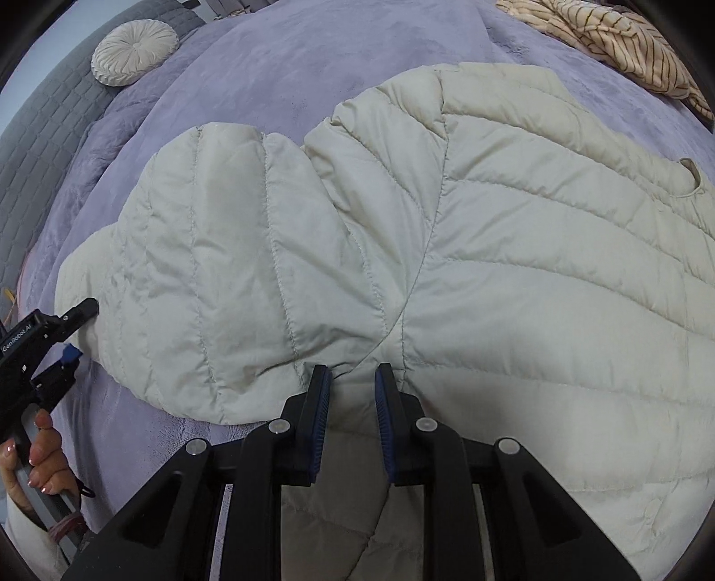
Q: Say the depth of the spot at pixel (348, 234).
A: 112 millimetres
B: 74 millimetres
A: A
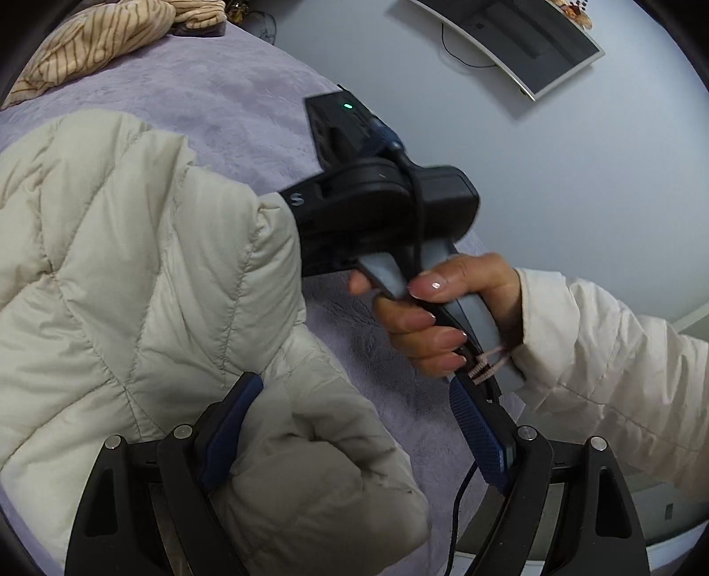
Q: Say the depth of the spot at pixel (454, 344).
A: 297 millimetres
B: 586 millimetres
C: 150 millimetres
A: C
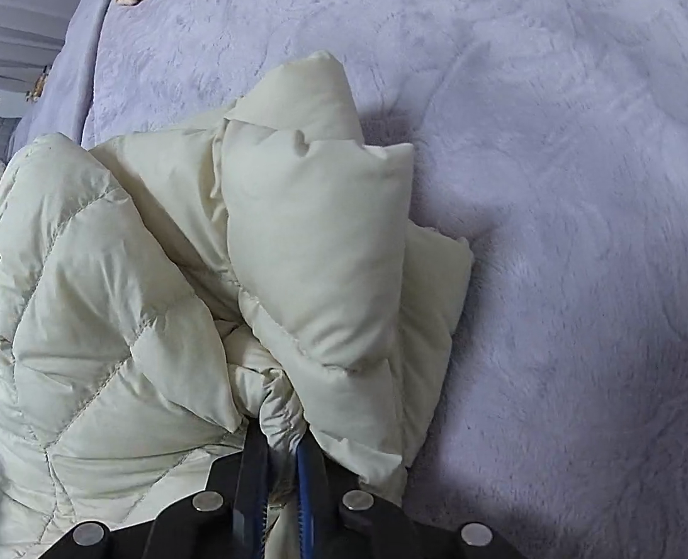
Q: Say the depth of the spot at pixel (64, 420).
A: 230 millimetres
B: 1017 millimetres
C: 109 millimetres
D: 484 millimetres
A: C
